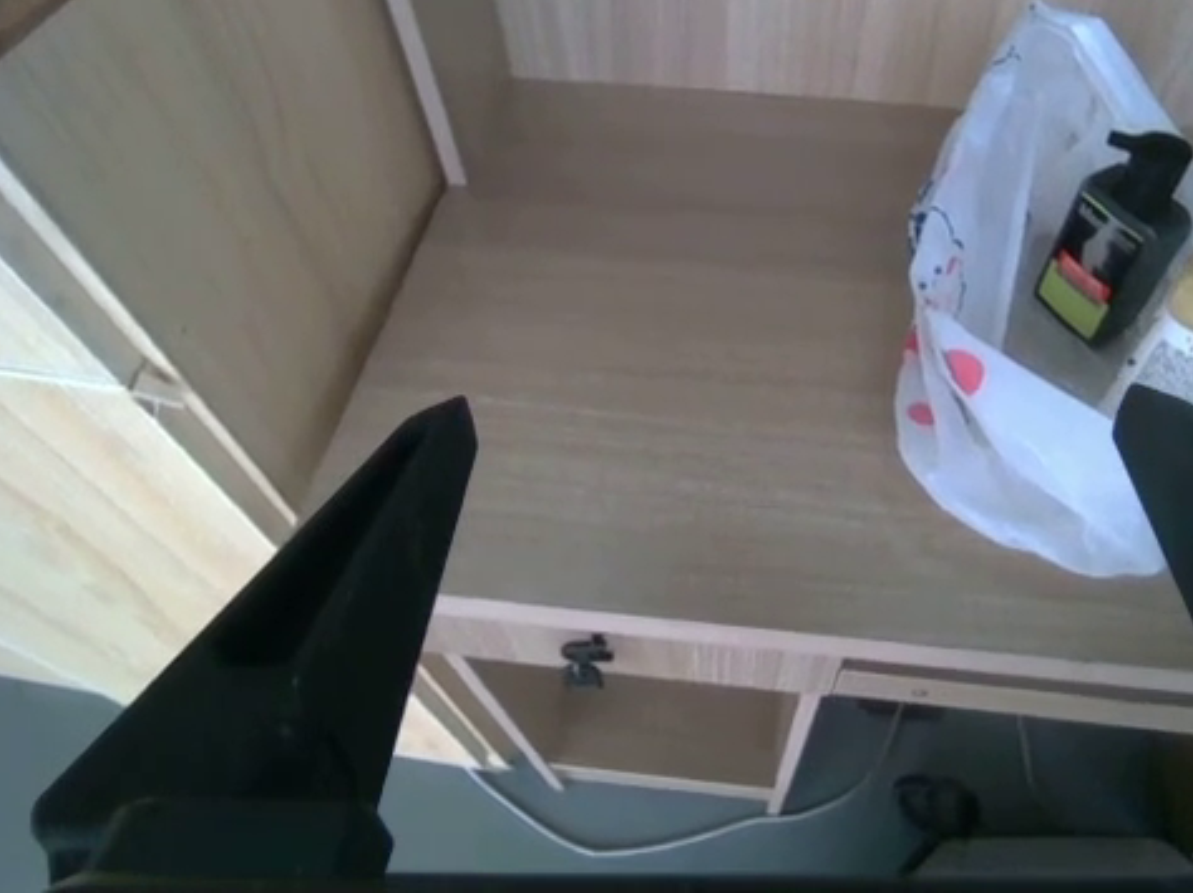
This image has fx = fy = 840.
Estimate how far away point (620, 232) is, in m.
0.593
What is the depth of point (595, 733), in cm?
96.8
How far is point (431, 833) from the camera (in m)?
1.020
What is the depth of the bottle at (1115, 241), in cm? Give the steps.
Actual size ≈ 12.6 cm
Opposite edges: (1067, 325), (1177, 136)
Apparent size = sqrt((1177 - 1067)^2 + (325 - 136)^2) = 219 px
Distance from the camera = focal length * actual size / apparent size = 840 * 12.6 / 219 = 48.3 cm
